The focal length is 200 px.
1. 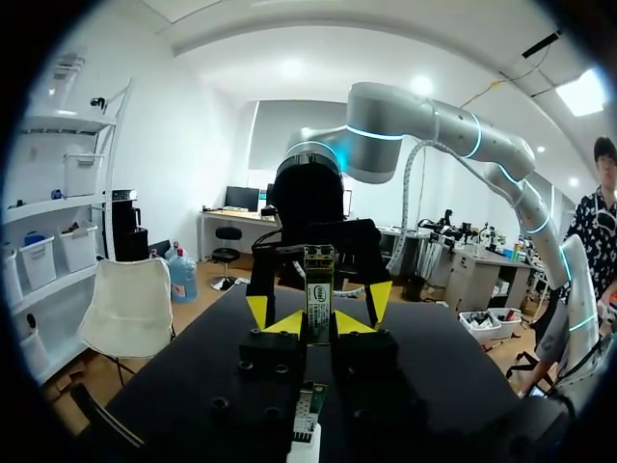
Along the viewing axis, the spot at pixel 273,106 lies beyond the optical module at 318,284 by two hundred sixty-three centimetres.
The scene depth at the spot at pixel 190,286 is one hundred fifty-nine centimetres.
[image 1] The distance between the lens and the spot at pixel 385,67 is one hundred fifty centimetres.
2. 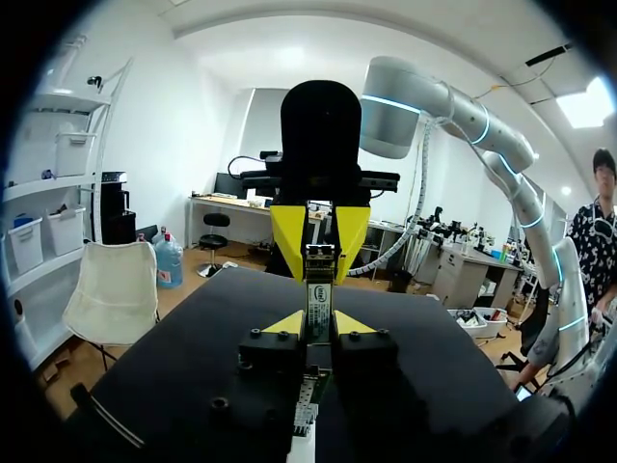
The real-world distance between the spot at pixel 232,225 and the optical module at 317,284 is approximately three hundred thirteen centimetres.
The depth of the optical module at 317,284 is ten centimetres.
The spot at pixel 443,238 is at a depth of one hundred eighty-three centimetres.
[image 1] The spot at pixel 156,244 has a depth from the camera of one hundred sixty-eight centimetres.
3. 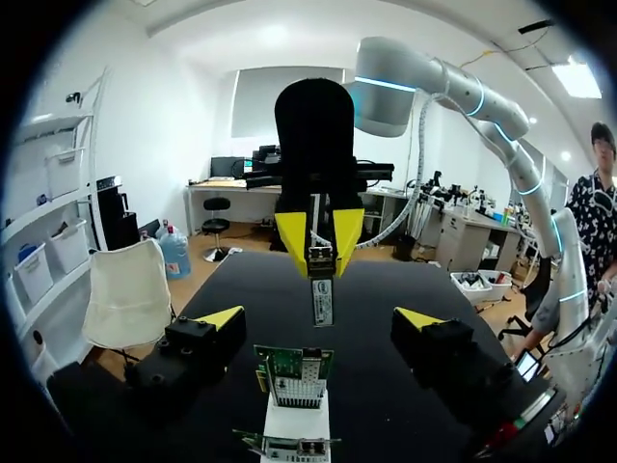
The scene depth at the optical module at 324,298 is twelve centimetres.
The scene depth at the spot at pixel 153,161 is one hundred fifty-seven centimetres.
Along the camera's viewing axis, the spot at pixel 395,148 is two hundred fifty-eight centimetres out.
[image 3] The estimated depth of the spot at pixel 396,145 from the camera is two hundred fifty-six centimetres.
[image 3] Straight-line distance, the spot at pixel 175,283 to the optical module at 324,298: one hundred ninety-six centimetres.
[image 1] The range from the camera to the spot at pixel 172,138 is one hundred sixty-four centimetres.
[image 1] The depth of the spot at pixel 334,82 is two hundred four centimetres.
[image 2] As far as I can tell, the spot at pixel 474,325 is one hundred twenty-eight centimetres from the camera.
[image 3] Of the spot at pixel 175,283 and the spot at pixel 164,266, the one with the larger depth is the spot at pixel 175,283.
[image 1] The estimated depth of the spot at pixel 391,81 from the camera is one hundred seventy-six centimetres.
